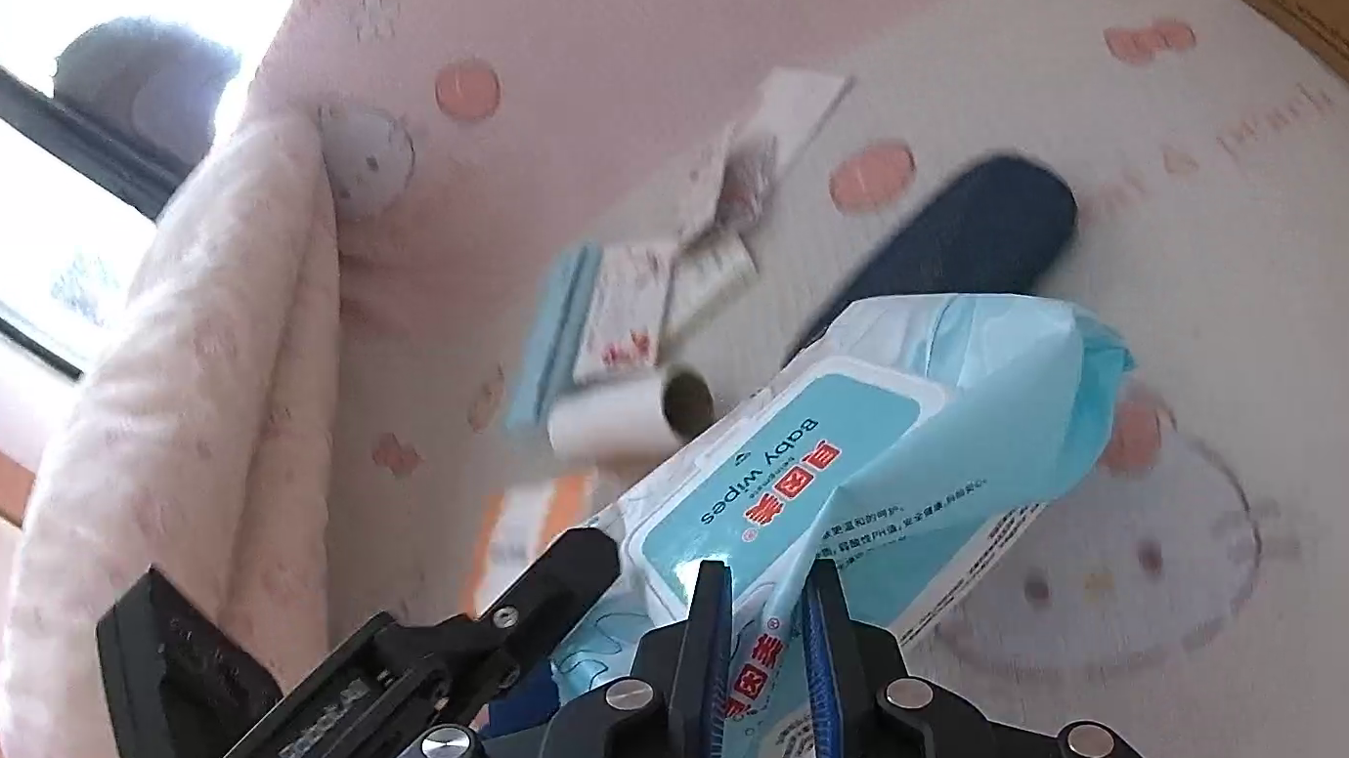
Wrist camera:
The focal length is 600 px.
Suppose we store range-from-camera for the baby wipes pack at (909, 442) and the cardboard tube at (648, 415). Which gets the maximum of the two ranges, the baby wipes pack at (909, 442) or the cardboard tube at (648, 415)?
The cardboard tube.
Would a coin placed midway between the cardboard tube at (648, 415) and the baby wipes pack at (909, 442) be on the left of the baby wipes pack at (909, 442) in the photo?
Yes.
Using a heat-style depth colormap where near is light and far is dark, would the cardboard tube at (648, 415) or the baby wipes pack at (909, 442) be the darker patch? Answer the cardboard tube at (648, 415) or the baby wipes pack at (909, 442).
The cardboard tube.
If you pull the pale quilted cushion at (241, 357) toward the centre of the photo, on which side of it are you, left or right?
Right.
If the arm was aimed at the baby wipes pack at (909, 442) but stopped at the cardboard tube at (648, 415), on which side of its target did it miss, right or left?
Left.
